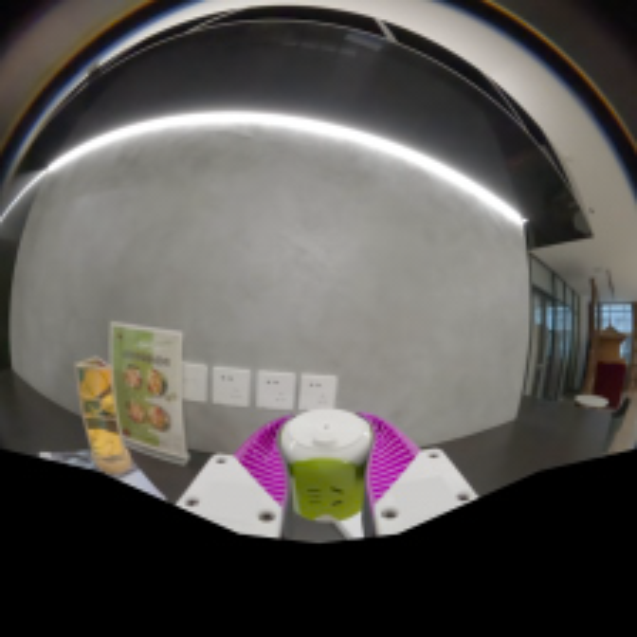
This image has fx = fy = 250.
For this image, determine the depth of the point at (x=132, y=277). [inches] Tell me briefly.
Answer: The point at (x=132, y=277) sits 18.8 in from the camera.
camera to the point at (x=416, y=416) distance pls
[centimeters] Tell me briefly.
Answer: From the viewpoint of this photo, the point at (x=416, y=416) is 64.4 cm away.
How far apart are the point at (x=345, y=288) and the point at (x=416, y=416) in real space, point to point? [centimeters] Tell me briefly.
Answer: The distance of the point at (x=345, y=288) from the point at (x=416, y=416) is about 42.2 cm.
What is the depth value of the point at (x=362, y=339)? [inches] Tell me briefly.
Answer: The point at (x=362, y=339) sits 23.9 in from the camera.
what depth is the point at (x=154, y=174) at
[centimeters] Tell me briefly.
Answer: The range from the camera to the point at (x=154, y=174) is 48.9 cm.
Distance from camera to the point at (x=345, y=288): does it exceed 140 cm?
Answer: no
